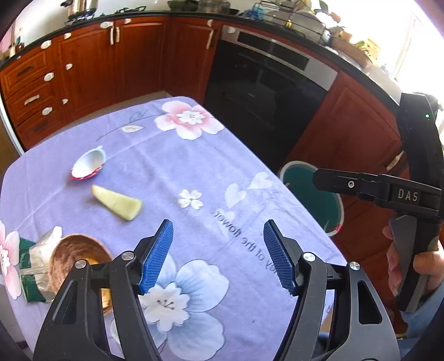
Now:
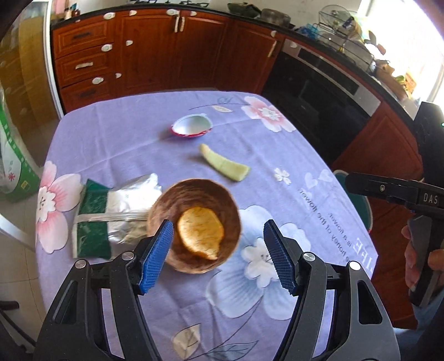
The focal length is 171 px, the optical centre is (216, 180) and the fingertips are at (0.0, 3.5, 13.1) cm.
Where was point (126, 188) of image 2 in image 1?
[39, 244]
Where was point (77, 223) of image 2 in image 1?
[20, 276]
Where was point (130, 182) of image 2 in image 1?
[42, 237]
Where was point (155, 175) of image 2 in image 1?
[59, 227]
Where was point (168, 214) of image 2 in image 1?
[67, 265]
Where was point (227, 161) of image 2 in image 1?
[121, 198]
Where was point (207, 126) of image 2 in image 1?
[101, 161]
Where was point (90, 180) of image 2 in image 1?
[21, 237]
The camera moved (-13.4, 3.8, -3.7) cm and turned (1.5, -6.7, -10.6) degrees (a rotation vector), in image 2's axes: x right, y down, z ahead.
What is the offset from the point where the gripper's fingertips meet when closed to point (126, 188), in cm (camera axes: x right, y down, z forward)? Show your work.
In image 1: (39, 244)
Lens distortion: too large to triangulate
Depth by eye: about 18.5 cm
Right of the camera: about -10.8 cm
Down from the camera: about 1.0 cm
Offset = (right, down, depth) - fingertips = (-10.8, 1.0, 18.5) - (0.0, 3.5, 13.1) = (-10.8, -2.5, 5.4) cm
Between the fingers? no
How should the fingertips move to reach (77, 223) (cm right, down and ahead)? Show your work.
In image 1: (20, 276)
Lens distortion: too large to triangulate
Depth by eye: about 14.6 cm
Right of the camera: about -16.4 cm
Down from the camera: about 5.2 cm
Offset = (right, down, depth) - fingertips = (-16.4, 5.2, 14.6) - (0.0, 3.5, 13.1) = (-16.4, 1.7, 1.5) cm
Between the fingers? no
